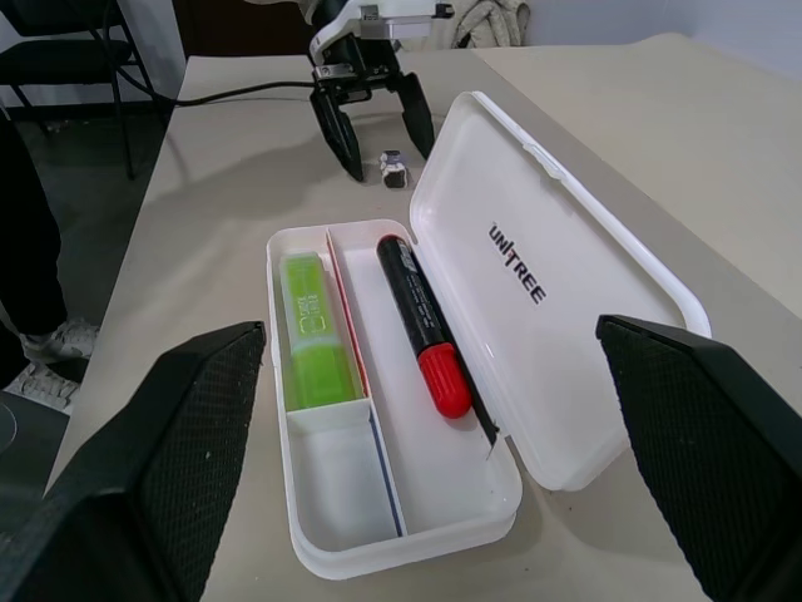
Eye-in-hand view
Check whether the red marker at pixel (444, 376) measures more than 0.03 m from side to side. no
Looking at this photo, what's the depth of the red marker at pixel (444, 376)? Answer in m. 0.179
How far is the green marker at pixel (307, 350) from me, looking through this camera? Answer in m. 0.183
